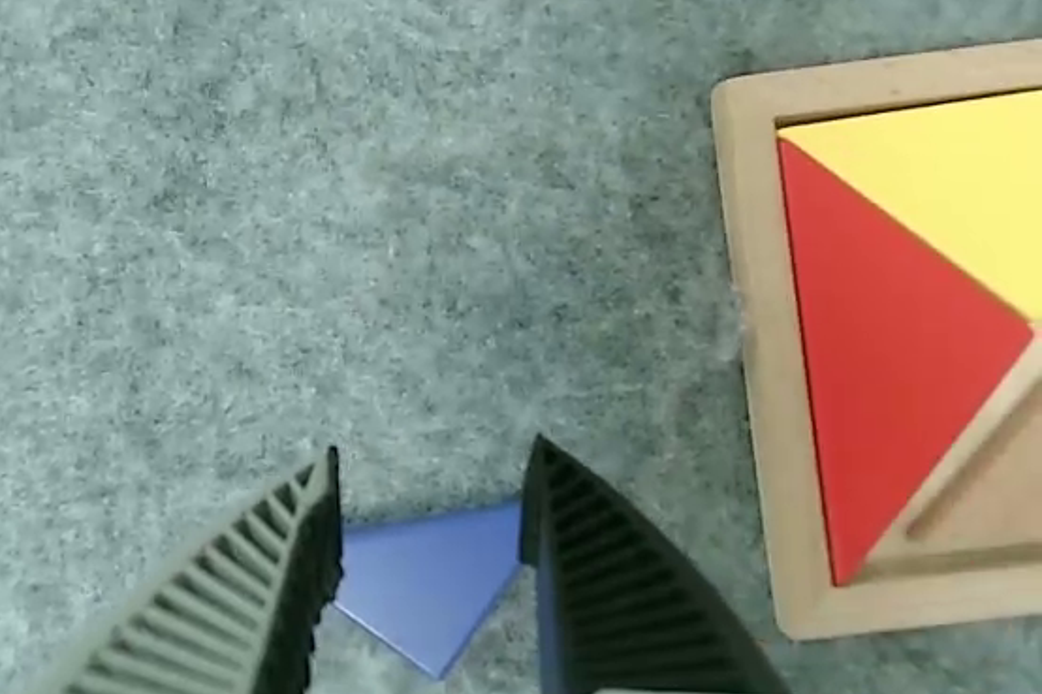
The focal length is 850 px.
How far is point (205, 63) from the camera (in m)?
0.196
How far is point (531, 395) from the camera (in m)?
0.194
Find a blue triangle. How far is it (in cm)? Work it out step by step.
Location: (426, 578)
Edges: (386, 525), (494, 604)
Span in the image = √((494 - 386)² + (604 - 525)²) = 134 px
True span ≈ 2.9 cm
Distance = focal length × true span / span in the image = 850 × 2.9 / 134 = 18.4 cm
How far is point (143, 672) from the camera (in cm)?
8.2
